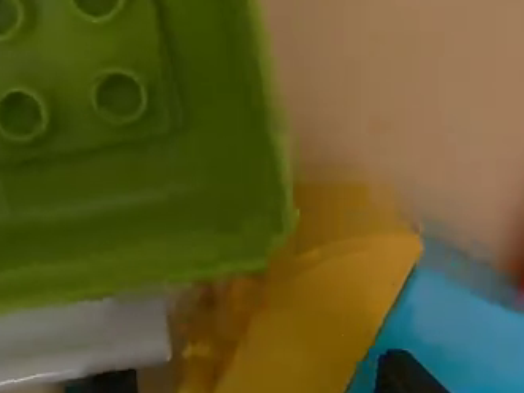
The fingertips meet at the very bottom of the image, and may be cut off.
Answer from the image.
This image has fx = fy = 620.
Prompt: How far to go forward till I'm level with the light blue block near (463, 331)? In millimeters, please. Digits only.
Response: 8

Prompt: How far must you still advance to be level with the green open box near (21, 97)? In millimeters, please. Digits only.
Response: 34

Prompt: I'm the arm. In my wrist camera, how far is the green open box near (21, 97) above or below where I'm pointing? In millimeters, please.
Response: up by 35

Prompt: Say whether the arm needs to shift left or right to align with the green open box near (21, 97).
Response: left

Prompt: What's the range from the camera to the yellow sloped block near (282, 389)? In millimeters, please. Digits only.
Response: 101

Prompt: Is the tool tip left of the light blue block near (463, 331)? (Y/N)
Response: Y

